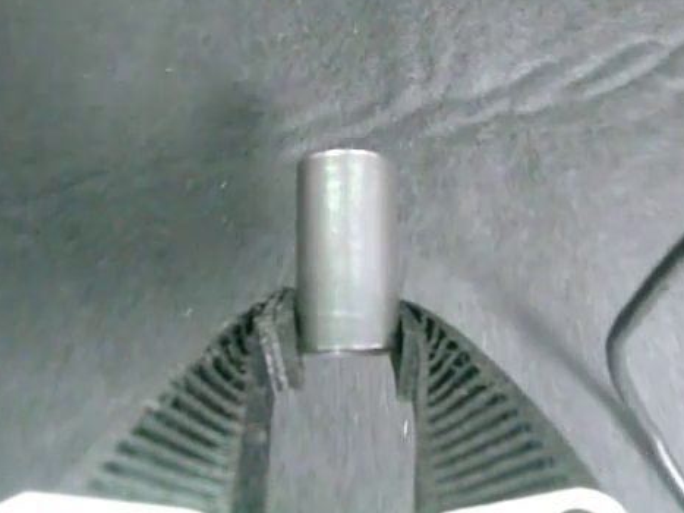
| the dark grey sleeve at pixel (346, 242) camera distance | 13 cm |
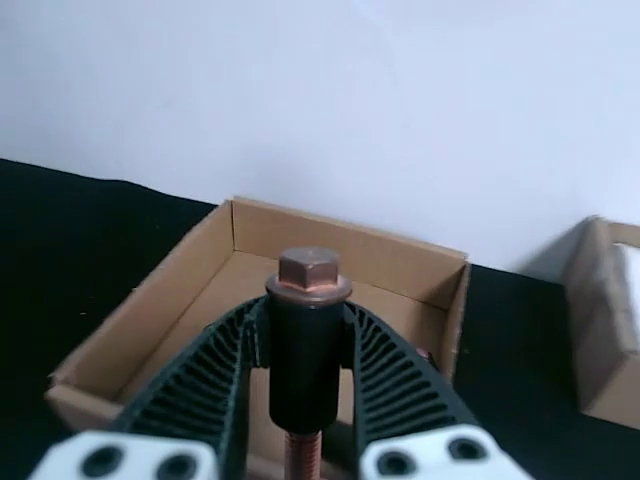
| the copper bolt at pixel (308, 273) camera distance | 12 cm |
